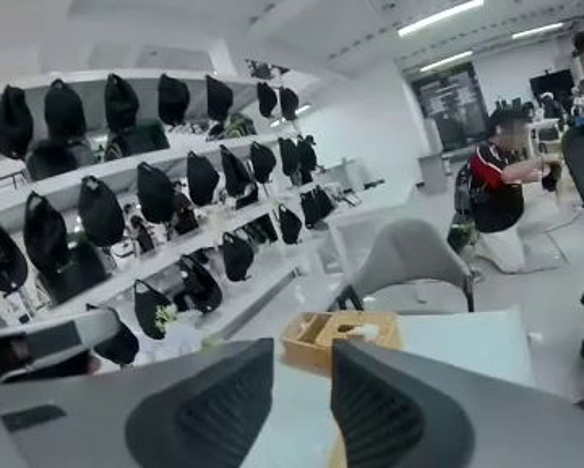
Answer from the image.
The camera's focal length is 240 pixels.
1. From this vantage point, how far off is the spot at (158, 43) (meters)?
roughly 1.624 m
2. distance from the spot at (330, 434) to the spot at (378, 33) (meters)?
roughly 4.811 m
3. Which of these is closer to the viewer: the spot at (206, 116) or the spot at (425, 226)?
the spot at (425, 226)
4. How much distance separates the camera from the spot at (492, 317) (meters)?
roughly 0.482 m
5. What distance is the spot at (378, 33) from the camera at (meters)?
roughly 3.172 m
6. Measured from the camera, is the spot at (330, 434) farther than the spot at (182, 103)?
nope
